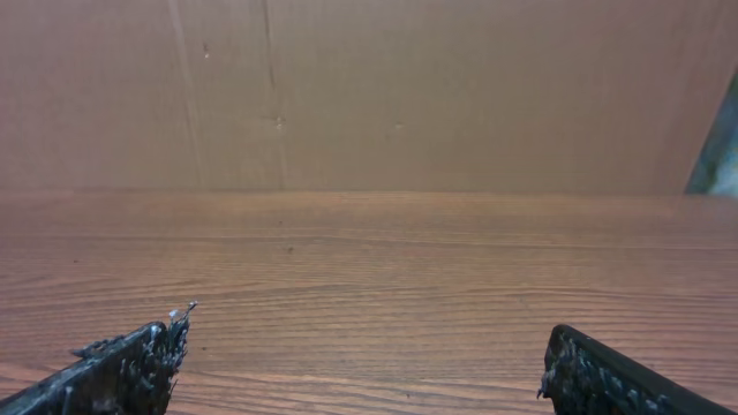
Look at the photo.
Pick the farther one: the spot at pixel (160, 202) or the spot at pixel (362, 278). spot at pixel (160, 202)
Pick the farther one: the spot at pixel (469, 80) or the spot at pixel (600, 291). spot at pixel (469, 80)
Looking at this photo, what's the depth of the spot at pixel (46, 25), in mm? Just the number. 558
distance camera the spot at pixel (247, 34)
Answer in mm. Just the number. 547
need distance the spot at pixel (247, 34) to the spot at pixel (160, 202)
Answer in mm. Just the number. 301
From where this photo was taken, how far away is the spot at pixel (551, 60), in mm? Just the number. 537
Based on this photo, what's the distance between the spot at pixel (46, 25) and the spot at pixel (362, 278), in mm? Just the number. 608
